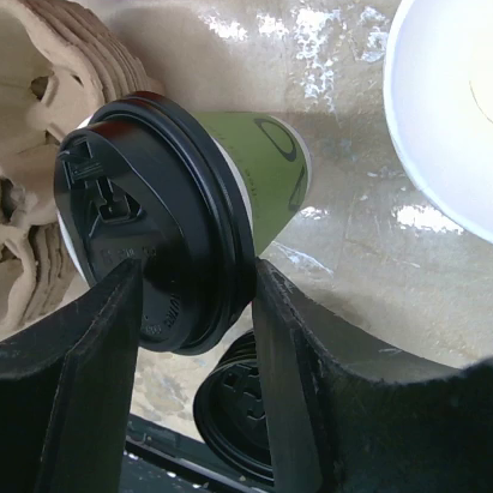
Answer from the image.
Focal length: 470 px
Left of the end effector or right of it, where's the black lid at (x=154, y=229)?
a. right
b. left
b

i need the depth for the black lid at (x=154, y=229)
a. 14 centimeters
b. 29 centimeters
a

